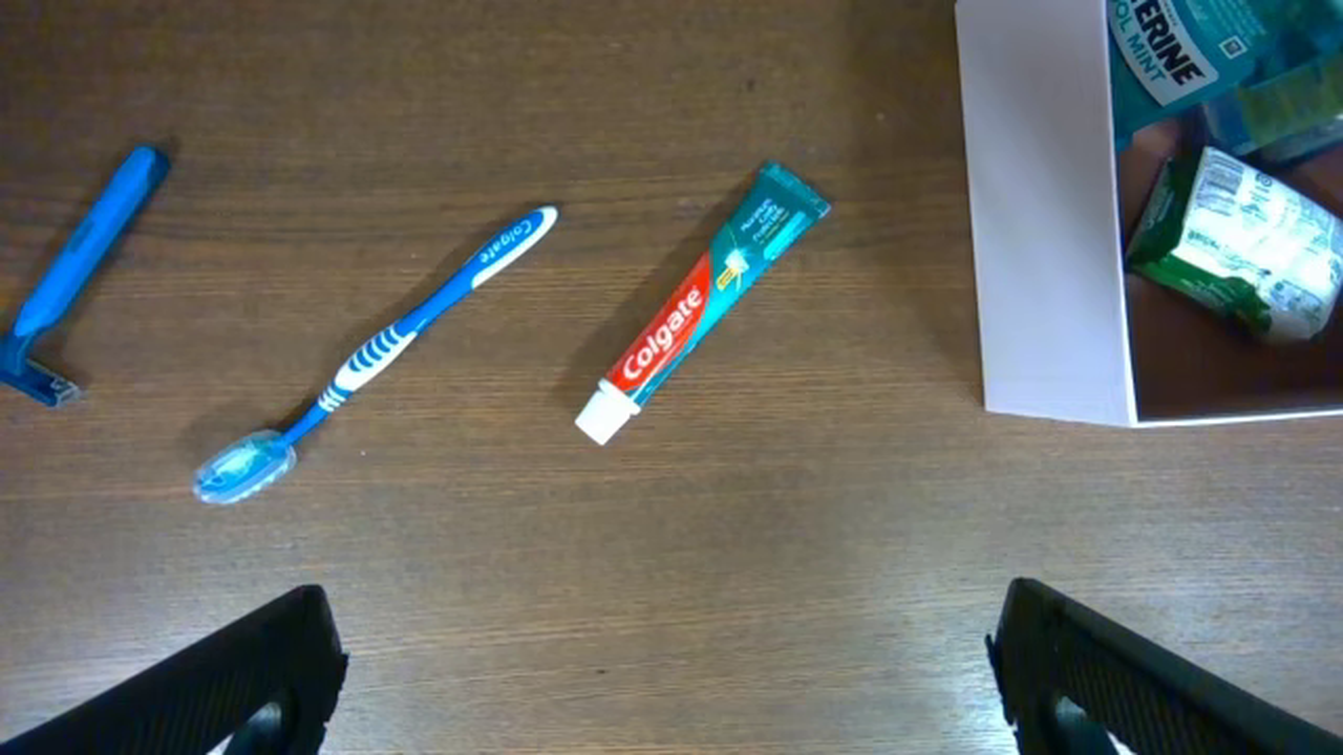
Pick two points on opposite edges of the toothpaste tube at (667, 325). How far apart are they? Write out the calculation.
Real size ~ 14.4 cm
Edges: (575, 423), (801, 183)
Apparent size = sqrt((801 - 575)**2 + (423 - 183)**2) = 330 px
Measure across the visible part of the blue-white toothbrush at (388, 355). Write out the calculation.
Real size ~ 18.1 cm
Edges: (204, 501), (549, 230)
Apparent size = sqrt((549 - 204)**2 + (501 - 230)**2) = 439 px
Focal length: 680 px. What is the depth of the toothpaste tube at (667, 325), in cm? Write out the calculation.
Depth = focal length * real size / apparent size = 680 * 14.4 / 330 = 29.7 cm
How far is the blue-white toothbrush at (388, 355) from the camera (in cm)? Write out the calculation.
Depth = focal length * real size / apparent size = 680 * 18.1 / 439 = 28.0 cm
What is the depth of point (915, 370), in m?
0.313
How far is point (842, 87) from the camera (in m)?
0.309
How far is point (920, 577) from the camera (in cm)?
31.4
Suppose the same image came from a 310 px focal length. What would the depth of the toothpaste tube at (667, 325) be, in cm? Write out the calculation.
Depth = focal length * real size / apparent size = 310 * 14.4 / 330 = 13.5 cm
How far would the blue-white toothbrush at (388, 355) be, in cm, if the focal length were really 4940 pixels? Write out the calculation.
Depth = focal length * real size / apparent size = 4940 * 18.1 / 439 = 203.7 cm
